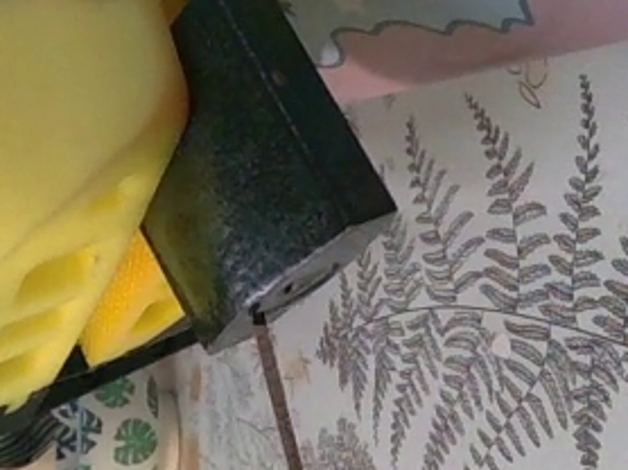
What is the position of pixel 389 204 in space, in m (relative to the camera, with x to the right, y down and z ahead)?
(0.007, -0.003, 0.085)

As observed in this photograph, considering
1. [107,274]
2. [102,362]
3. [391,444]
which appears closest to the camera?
[107,274]

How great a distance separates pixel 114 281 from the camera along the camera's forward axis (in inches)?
4.70

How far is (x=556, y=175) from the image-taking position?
0.574ft

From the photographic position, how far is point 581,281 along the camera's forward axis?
165 mm

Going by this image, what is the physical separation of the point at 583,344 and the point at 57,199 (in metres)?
0.109

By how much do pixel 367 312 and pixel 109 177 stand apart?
17.1cm

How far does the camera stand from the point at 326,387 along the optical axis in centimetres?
27.9

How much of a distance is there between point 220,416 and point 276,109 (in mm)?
325

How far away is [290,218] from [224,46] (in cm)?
1.7

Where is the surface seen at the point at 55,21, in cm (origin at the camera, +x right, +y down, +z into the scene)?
(-2.5, -2.1, 8.8)

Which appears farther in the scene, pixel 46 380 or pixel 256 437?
pixel 256 437

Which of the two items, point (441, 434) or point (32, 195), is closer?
point (32, 195)

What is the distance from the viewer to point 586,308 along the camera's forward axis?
0.163m

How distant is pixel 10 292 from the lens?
0.095 m

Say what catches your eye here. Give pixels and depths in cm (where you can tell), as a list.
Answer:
- padlock (267, 154): 8.6 cm
- thin key (288, 439)

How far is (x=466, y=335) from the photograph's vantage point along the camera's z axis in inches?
7.97

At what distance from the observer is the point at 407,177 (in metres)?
0.236
